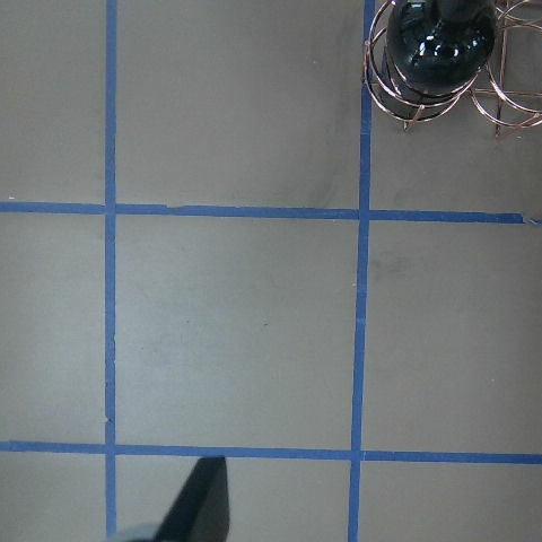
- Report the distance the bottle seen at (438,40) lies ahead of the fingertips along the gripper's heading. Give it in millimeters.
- 172 mm or so.
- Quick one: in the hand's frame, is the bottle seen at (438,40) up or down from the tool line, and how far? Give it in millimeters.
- Shift 183 mm up.
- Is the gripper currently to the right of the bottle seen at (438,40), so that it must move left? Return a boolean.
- False
